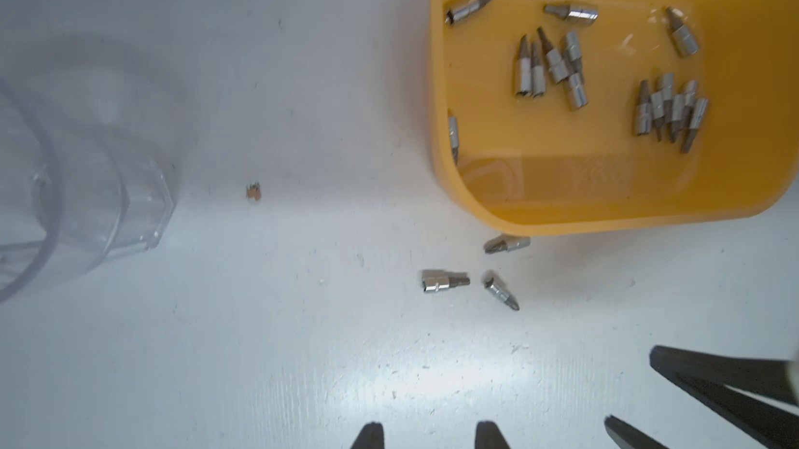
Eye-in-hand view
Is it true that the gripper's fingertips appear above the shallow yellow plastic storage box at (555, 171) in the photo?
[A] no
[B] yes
[A]
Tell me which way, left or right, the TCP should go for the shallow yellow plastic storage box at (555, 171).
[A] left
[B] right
[B]
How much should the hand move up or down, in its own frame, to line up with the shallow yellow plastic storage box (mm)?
20 mm up
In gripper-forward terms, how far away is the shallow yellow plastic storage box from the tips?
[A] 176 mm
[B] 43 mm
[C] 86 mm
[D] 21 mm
[A]
